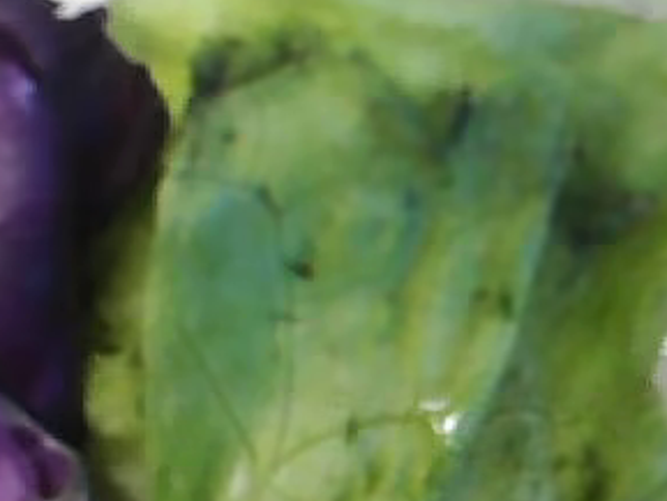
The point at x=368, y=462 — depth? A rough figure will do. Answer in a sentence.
Relative to the camera, the point at x=368, y=462 sits at a depth of 10 cm.
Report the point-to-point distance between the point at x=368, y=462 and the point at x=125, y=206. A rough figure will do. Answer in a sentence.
The Euclidean distance from the point at x=368, y=462 to the point at x=125, y=206 measures 4 cm.
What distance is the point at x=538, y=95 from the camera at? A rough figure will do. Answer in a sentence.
The point at x=538, y=95 is at a depth of 10 cm.
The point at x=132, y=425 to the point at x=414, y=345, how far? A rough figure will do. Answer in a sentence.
The 3D distance between the point at x=132, y=425 and the point at x=414, y=345 comes to 3 cm.
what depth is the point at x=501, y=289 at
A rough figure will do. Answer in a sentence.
Measured from the camera, the point at x=501, y=289 is 10 cm away.
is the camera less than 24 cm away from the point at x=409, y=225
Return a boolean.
true
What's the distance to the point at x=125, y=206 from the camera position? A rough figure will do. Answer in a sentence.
The estimated depth of the point at x=125, y=206 from the camera is 11 cm.
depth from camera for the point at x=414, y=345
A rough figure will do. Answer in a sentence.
Relative to the camera, the point at x=414, y=345 sits at a depth of 10 cm.
